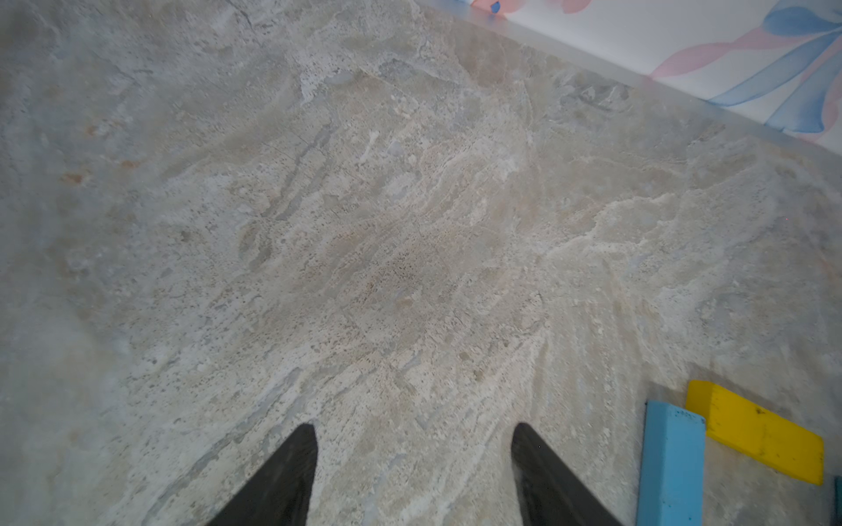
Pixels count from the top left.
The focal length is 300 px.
fingertip move to the light blue bar located at (673, 435) - 157 millimeters right, 78 millimeters down, 54 millimeters forward.
the yellow block located at (743, 426) offset from fingertips along pointing direction - 63 millimeters.
the yellow block located at (743, 426) left or right of hand - Right.
